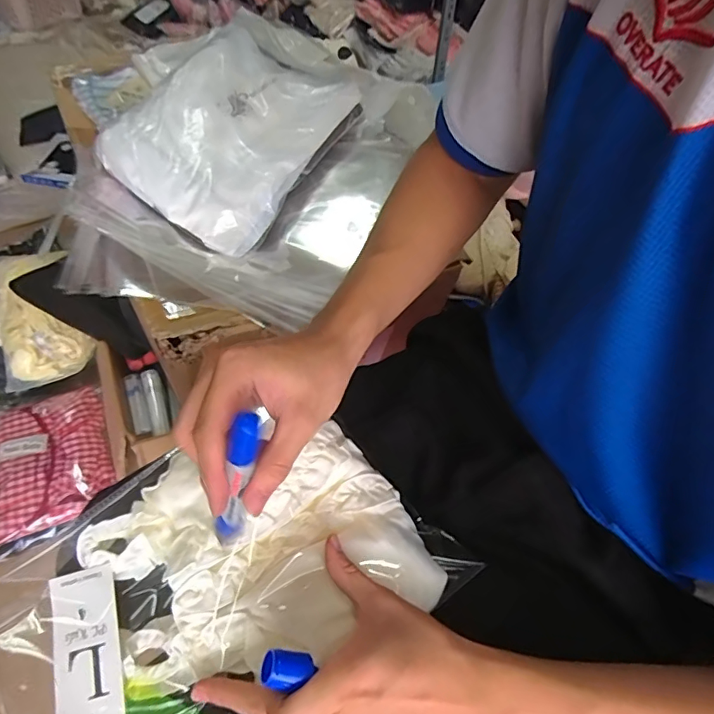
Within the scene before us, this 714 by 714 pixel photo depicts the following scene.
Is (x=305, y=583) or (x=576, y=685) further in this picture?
(x=305, y=583)

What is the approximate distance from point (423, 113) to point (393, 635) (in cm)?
69.1

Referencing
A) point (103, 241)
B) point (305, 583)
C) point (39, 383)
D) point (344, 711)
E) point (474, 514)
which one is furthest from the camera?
point (39, 383)

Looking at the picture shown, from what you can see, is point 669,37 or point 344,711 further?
point 344,711

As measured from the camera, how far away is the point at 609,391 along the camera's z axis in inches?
11.04

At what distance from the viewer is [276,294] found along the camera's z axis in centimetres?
57.4

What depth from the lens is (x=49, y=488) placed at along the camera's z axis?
33.38 inches

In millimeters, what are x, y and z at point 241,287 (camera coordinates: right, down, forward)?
(-136, -80, 568)

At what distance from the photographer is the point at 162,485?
36.2 cm

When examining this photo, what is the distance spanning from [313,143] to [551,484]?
0.507 m

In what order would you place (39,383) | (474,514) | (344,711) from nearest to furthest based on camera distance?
(344,711) < (474,514) < (39,383)

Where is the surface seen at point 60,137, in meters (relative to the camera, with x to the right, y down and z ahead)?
(-1.016, -0.747, 1.674)

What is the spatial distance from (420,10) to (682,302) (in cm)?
178.8

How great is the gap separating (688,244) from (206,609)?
352 mm

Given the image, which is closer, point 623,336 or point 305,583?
point 623,336

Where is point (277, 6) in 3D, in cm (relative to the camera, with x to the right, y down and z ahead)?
(-36.6, -159.6, 230.4)

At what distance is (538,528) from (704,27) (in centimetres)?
30.5

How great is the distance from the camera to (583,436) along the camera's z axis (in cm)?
31.6

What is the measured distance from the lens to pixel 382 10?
1.677 meters

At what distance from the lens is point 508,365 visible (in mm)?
383

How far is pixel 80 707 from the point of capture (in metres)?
0.310

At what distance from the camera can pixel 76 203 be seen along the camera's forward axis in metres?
0.579

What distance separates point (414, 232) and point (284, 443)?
0.204 meters
